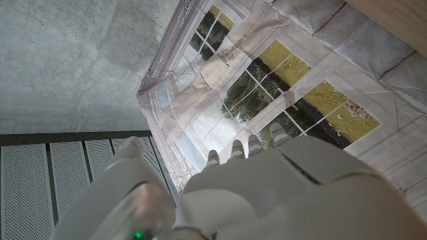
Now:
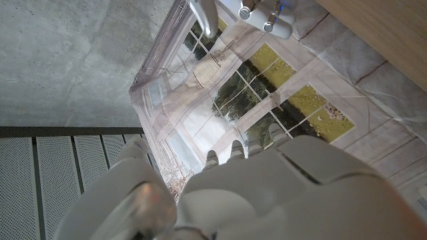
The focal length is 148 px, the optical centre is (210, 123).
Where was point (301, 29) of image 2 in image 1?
[315, 22]
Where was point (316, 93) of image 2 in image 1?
[334, 90]
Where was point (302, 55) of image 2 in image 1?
[317, 50]
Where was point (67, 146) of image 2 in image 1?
[78, 151]
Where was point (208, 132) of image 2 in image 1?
[218, 134]
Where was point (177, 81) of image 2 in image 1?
[185, 83]
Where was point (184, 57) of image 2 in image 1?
[191, 58]
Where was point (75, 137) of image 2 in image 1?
[86, 141]
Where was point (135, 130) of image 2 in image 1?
[144, 133]
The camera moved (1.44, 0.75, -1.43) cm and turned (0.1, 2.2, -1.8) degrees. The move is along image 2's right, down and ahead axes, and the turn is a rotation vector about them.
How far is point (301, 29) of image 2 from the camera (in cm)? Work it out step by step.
In image 1: (315, 22)
Lens distortion: small, but non-square pixels can throw off triangulation
Depth ≈ 43.7 cm
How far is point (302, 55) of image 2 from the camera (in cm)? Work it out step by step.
In image 1: (317, 50)
Lens distortion: small, but non-square pixels can throw off triangulation
Depth ≈ 42.6 cm
